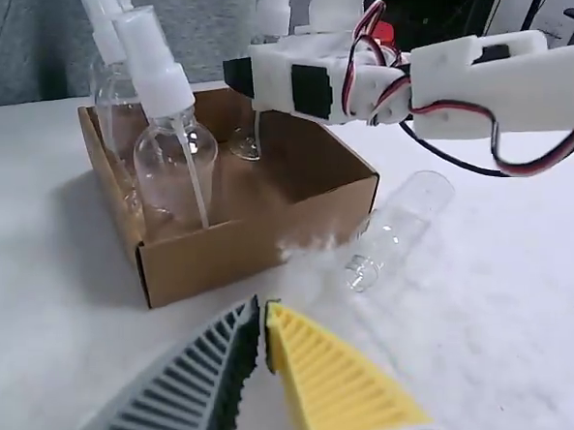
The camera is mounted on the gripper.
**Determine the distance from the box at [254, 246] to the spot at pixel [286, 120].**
They're about 139 mm apart.

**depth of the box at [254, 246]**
Approximately 260 mm.

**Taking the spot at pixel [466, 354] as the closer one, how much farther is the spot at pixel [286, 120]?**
Close to 117 mm.

